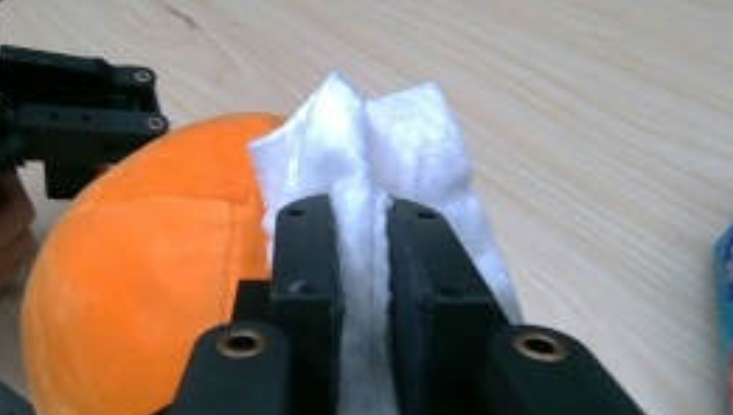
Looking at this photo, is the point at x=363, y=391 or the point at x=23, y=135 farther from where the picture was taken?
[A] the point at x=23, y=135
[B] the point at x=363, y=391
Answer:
A
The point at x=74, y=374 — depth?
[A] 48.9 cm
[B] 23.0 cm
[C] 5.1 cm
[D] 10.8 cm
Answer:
D
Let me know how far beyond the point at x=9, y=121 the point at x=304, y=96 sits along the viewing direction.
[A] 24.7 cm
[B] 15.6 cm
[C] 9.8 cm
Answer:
B
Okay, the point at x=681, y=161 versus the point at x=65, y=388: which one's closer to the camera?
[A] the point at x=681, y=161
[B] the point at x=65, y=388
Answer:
B
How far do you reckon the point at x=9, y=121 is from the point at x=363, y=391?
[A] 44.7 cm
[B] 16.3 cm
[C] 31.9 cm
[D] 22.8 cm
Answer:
B
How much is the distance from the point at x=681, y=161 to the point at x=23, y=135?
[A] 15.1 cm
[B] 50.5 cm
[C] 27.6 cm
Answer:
C
